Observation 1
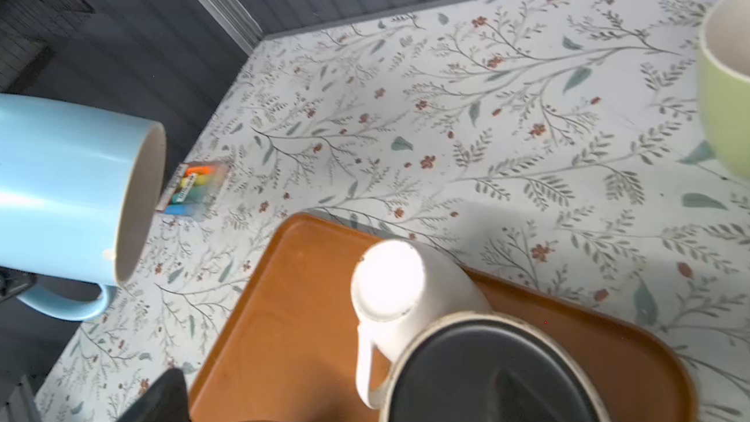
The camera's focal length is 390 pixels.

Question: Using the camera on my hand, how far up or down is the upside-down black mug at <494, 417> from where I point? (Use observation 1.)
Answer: Down by 0.2in

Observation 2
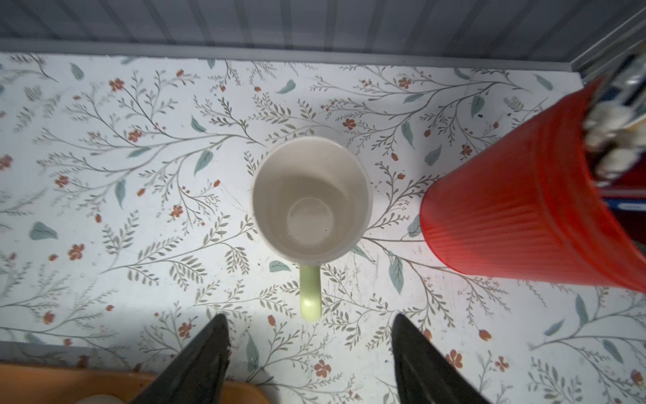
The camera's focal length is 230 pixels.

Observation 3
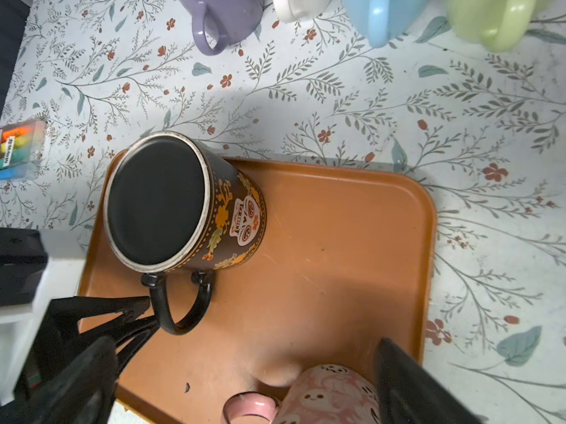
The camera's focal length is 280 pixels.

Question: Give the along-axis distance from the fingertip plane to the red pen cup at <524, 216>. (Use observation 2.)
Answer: 2.0in

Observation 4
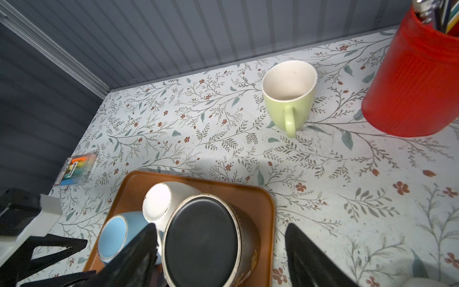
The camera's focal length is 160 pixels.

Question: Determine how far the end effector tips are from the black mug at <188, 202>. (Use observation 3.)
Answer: 4.9in

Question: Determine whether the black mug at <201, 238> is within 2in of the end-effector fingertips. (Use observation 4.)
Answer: Nope

